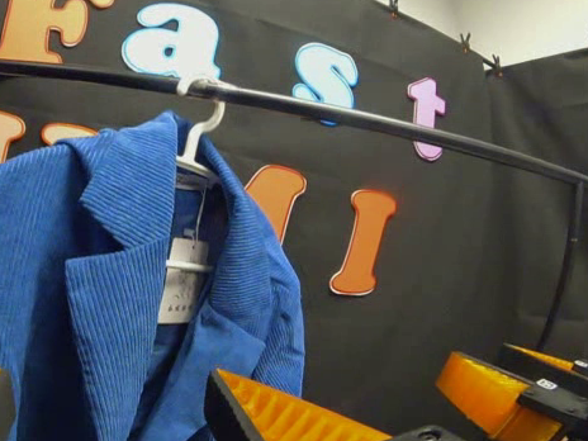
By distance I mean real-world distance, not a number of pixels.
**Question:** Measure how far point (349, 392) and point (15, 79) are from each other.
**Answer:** around 121.8 centimeters

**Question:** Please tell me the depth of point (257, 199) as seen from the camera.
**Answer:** around 86.9 centimeters

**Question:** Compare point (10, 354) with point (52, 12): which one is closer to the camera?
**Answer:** point (10, 354)

